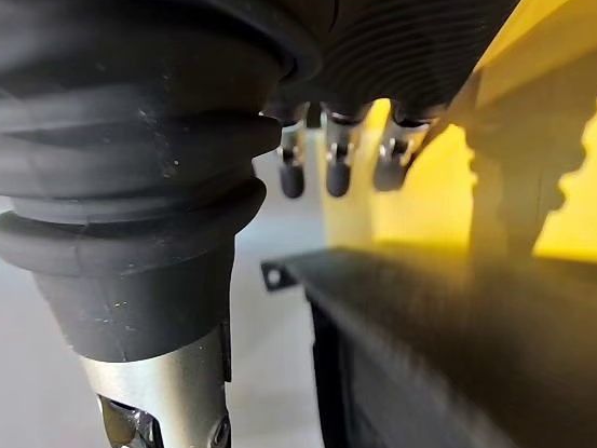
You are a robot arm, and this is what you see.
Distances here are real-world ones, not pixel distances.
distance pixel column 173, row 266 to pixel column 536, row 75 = 14.6 centimetres
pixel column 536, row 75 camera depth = 12.6 centimetres
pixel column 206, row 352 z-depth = 7.9 centimetres
